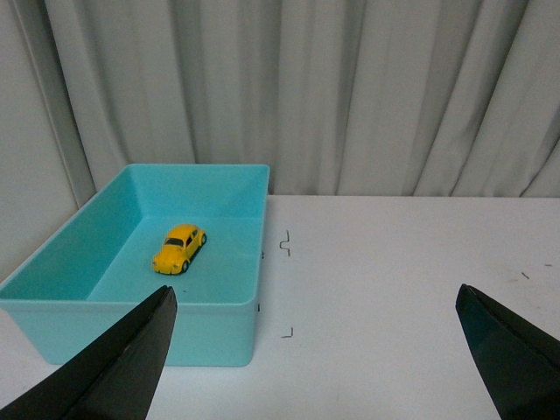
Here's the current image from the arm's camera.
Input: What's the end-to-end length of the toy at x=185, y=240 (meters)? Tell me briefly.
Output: Along its longest axis, the toy at x=185, y=240 measures 0.083 m.
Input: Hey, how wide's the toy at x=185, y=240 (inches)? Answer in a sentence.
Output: The physical width of the toy at x=185, y=240 comes out to 1.8 in.
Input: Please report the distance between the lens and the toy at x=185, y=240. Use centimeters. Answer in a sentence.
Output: Relative to the camera, the toy at x=185, y=240 sits at a depth of 48.6 cm.
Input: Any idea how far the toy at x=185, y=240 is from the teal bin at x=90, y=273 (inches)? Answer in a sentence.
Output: In the real scene, the toy at x=185, y=240 and the teal bin at x=90, y=273 are separated by 5.0 in, point to point.
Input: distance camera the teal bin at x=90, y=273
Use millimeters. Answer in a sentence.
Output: From the viewpoint of this photo, the teal bin at x=90, y=273 is 453 mm away.
